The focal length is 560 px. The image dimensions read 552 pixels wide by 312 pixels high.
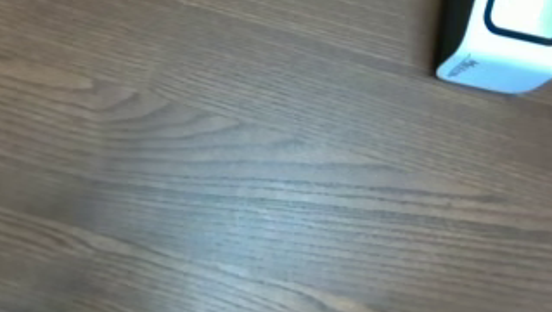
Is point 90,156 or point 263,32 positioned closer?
point 90,156

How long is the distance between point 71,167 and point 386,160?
0.270 meters

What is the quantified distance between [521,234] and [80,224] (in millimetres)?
381

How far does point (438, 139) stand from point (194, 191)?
0.222 metres

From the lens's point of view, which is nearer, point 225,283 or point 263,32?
point 225,283

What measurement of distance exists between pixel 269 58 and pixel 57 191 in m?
0.214

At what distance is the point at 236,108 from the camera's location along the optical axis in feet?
1.590

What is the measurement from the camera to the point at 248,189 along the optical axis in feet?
1.562

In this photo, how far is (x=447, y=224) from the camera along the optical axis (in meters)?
0.514

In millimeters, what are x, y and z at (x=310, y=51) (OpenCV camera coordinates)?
(28, -93, 508)

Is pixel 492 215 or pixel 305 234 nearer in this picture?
pixel 305 234

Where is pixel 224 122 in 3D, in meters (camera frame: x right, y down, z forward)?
(-0.046, -0.029, 0.480)

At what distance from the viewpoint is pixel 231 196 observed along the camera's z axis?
47.2cm

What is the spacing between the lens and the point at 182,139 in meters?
0.469

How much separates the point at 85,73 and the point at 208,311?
222 millimetres

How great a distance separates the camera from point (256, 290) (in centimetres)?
46.5

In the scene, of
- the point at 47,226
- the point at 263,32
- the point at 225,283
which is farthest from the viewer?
the point at 263,32

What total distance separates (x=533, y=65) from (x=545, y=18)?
3.8 centimetres

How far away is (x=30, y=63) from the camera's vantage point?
0.448m

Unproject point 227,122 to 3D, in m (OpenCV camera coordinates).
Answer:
(-0.043, -0.029, 0.481)

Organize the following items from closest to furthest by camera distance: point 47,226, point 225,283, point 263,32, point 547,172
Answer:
point 47,226 < point 225,283 < point 263,32 < point 547,172

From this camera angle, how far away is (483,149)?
53.3cm

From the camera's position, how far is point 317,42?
1.677 ft
